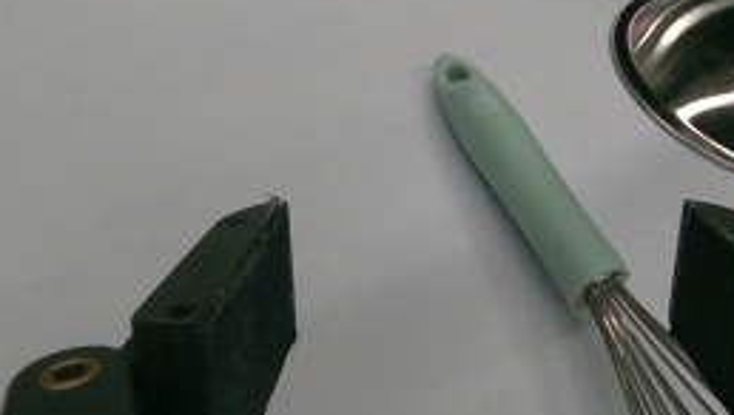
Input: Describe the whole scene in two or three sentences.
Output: A wire whisk with a light green handle rests on a plain, pale surface. The dark fingers of a gripper come in from the left and right sides. A shiny, rounded metal object is partly visible in the upper right corner.
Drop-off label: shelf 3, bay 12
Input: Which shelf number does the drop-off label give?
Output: The label gives shelf 3.
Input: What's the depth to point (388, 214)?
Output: 22.5cm
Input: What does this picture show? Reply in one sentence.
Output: A whisk with a pale green handle lies on a plain light surface between two dark gripper fingers, with part of a shiny metal object at the upper right.
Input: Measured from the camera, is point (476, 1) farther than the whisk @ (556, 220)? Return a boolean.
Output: True
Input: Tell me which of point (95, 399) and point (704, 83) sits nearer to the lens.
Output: Point (95, 399)
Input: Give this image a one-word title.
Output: Whisk
